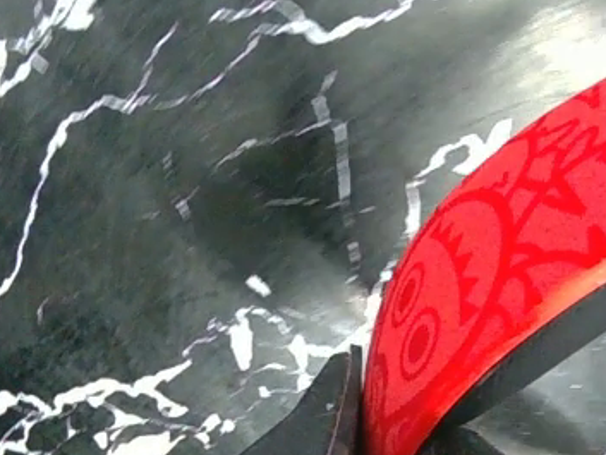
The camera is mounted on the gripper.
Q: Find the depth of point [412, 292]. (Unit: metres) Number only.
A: 0.103
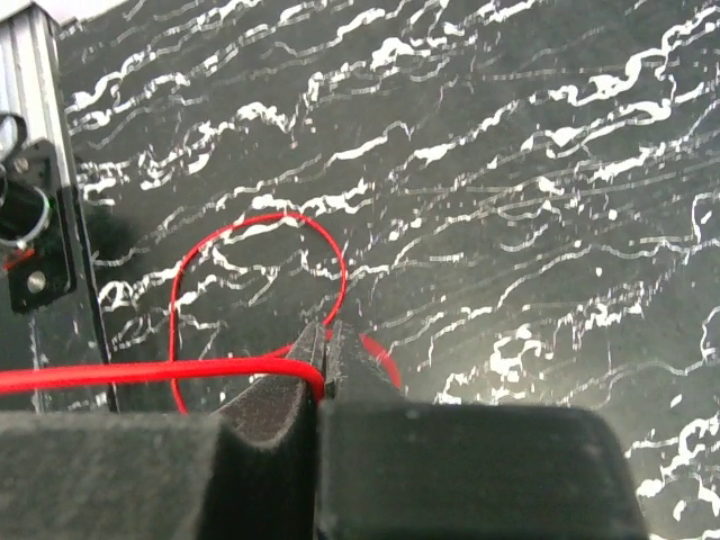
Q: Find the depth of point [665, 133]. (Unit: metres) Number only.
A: 0.394
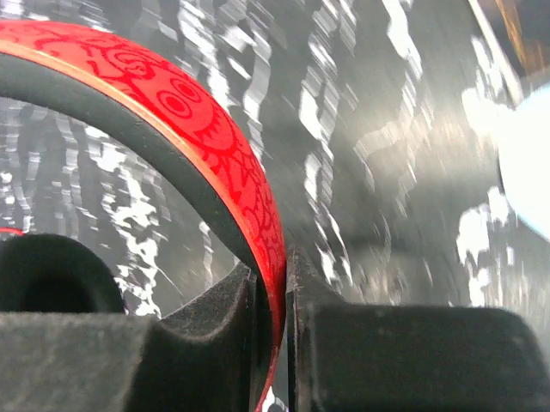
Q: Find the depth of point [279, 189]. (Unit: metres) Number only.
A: 0.261
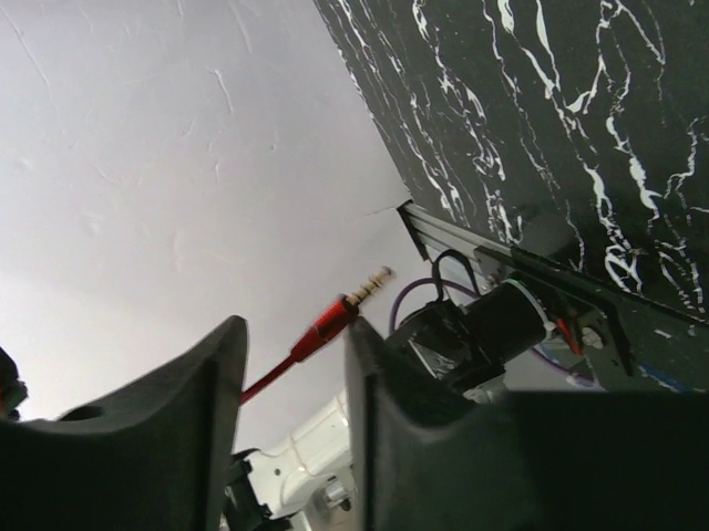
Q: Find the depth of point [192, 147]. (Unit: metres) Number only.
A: 0.628
